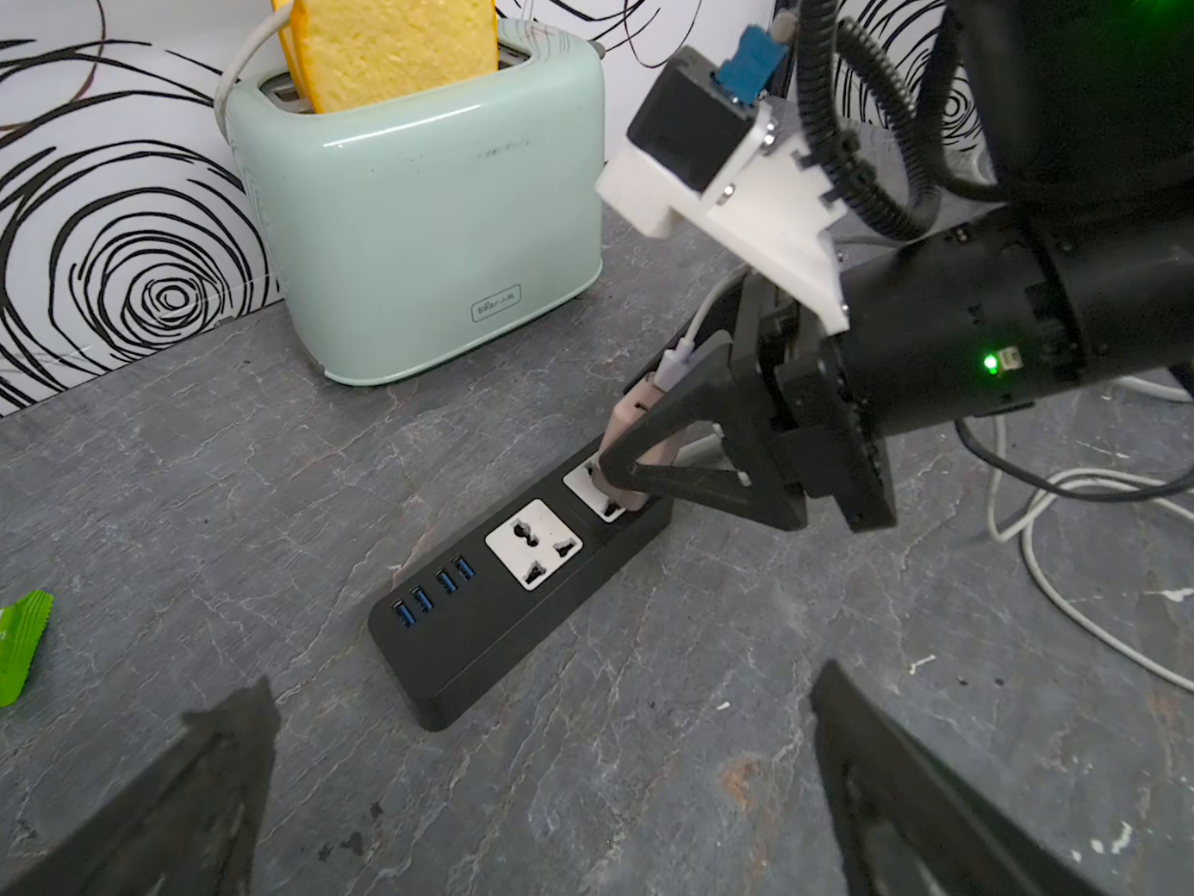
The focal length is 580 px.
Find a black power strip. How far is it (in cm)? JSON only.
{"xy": [477, 606], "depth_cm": 24.7}
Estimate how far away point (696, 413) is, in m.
0.201
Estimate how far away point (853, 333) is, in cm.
18.6
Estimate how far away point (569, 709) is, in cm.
24.6
